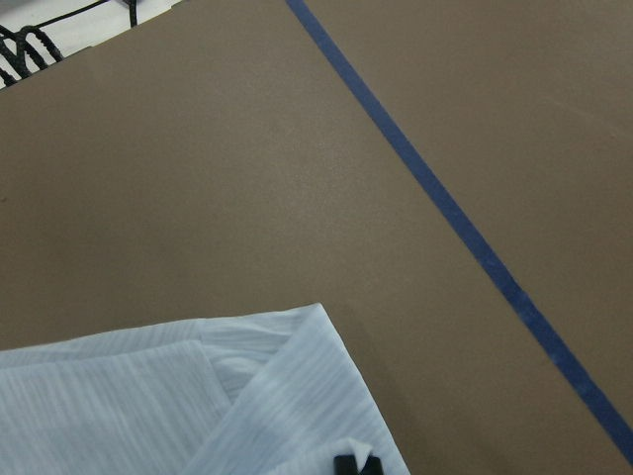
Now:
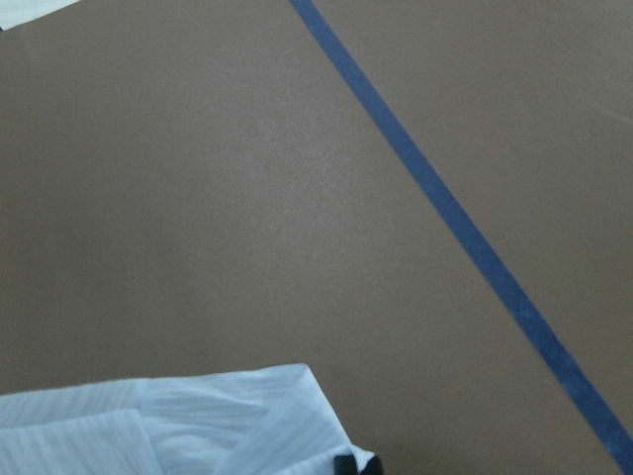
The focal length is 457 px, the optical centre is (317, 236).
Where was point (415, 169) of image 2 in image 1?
[405, 155]
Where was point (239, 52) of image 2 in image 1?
[262, 66]
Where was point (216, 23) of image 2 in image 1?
[241, 42]
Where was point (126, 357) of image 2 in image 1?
[187, 304]
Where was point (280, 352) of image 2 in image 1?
[303, 297]
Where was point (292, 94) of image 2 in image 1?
[305, 98]
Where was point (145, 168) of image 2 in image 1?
[192, 162]
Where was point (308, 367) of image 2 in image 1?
[320, 304]
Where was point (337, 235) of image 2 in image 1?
[344, 208]
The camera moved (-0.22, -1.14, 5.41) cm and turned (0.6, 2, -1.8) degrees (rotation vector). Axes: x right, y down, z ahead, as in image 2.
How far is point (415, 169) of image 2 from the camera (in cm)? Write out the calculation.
Match in image 1: (405, 155)
Lens distortion: small
Without the rotation = (405, 155) rotated by (-0.6, -2, 1.8) degrees = (391, 163)
Shift in x = 391 − 415 = -24 px
Pixels from centre = 391 − 317 = 74 px
Depth = (focal length × move right − pixels from centre × move ahead) / shift = (457 × (-0.22) − 74 × 5.41) / (-24) = (-100.54 − 400.34) / (-24) = -500.88 / (-24) = 20.9 cm
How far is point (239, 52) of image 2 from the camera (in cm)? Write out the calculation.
Match in image 1: (262, 66)
Lens distortion: small
Without the rotation = (262, 66) rotated by (-0.6, -2, 1.8) degrees = (251, 69)
Shift in y = 69 − 52 = 17 px
Pixels from centre = 69 − 236 = -167 px
Depth = (focal length × move down − pixels from centre × move ahead) / shift = (457 × (-1.14) − (-167) × 5.41) / 17 = (-520.98 − (-903.47)) / 17 = 382.49 / 17 = 22.5 cm
